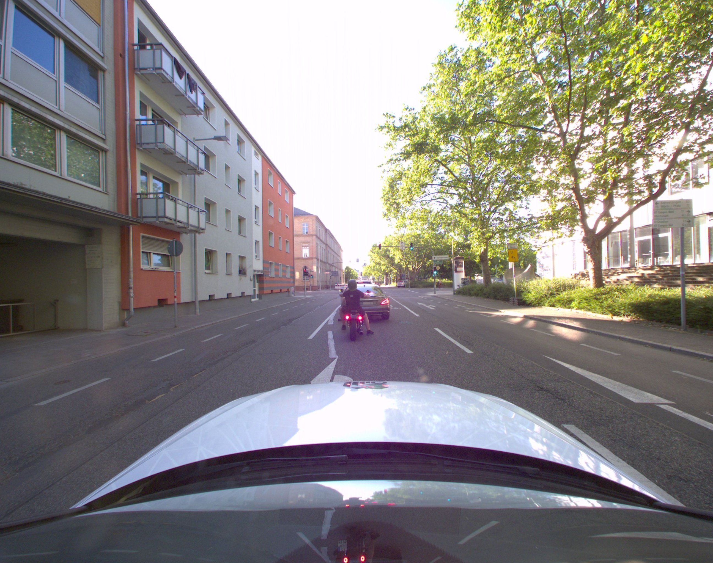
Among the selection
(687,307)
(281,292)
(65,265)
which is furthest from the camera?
(281,292)

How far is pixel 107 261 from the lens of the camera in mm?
9024

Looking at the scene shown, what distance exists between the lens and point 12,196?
6042 millimetres

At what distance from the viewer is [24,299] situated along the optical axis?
8961 mm

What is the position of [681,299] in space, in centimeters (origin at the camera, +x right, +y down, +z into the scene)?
(866, 51, 721)

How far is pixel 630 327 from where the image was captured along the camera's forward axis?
7.84 metres

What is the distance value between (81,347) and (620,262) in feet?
109

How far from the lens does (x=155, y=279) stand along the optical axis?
10.9m

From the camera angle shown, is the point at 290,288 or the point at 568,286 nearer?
the point at 568,286

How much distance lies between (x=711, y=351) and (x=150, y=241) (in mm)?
16998

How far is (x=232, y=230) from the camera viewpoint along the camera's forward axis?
1722 cm

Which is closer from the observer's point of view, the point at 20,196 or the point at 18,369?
the point at 18,369

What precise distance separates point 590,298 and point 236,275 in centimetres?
1873

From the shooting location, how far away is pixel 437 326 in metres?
8.79

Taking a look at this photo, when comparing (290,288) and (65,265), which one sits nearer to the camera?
(65,265)

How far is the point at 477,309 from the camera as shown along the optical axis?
46.0 ft

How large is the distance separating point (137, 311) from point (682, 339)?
54.4 feet

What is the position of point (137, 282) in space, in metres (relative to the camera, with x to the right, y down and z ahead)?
(-8.38, 0.10, 9.97)

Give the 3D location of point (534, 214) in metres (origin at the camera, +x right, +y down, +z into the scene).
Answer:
(11.41, -4.28, 17.62)

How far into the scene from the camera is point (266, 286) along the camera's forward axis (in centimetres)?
2287

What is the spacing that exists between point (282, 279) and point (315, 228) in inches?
915

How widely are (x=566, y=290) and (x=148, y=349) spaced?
53.0 ft

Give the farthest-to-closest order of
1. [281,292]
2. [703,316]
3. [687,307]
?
[281,292]
[687,307]
[703,316]
